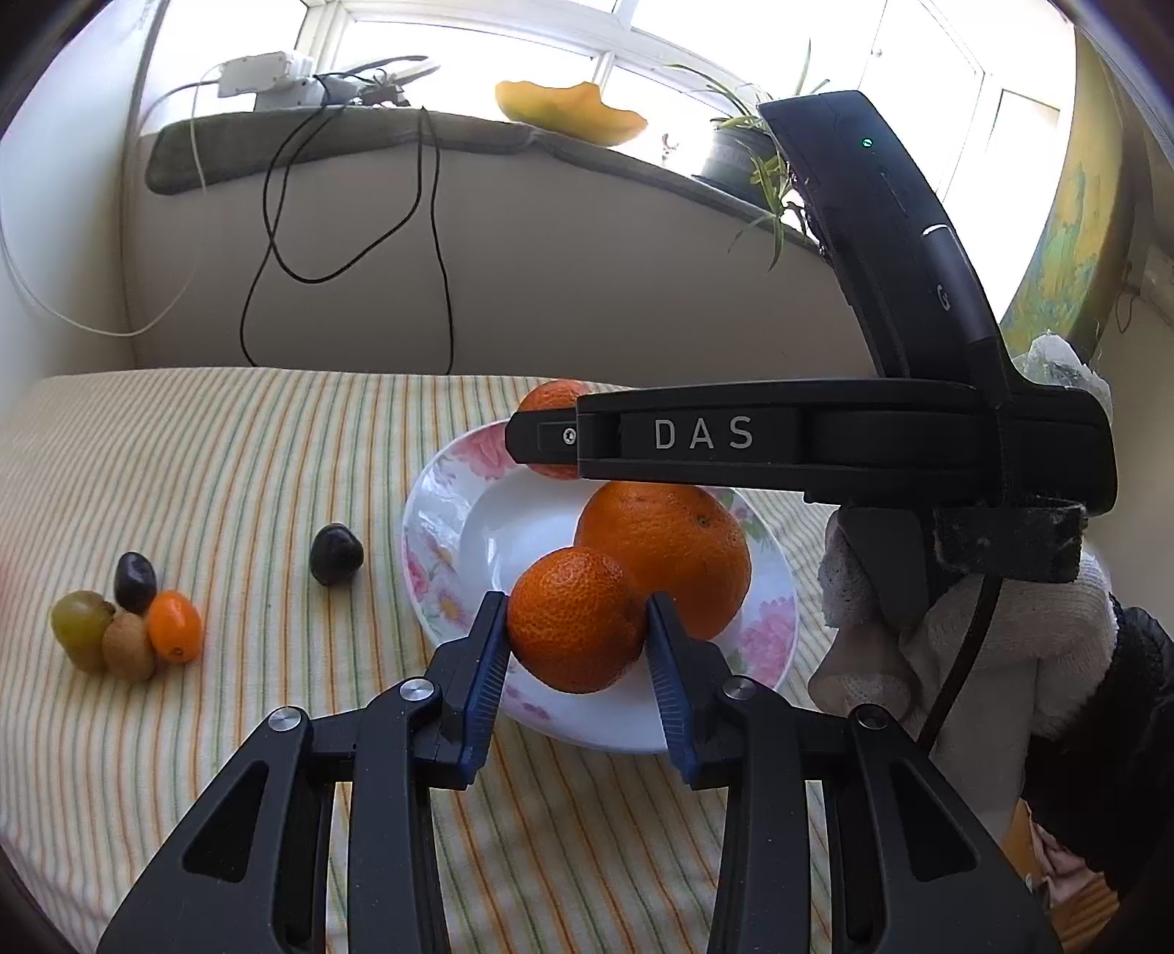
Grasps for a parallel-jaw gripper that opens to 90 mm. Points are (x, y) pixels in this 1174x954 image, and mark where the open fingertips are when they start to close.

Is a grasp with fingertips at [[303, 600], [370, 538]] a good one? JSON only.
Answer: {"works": true}

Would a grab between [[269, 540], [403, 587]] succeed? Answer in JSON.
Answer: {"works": false, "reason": "blocked"}

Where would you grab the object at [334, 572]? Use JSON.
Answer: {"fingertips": [[305, 602], [368, 535]]}

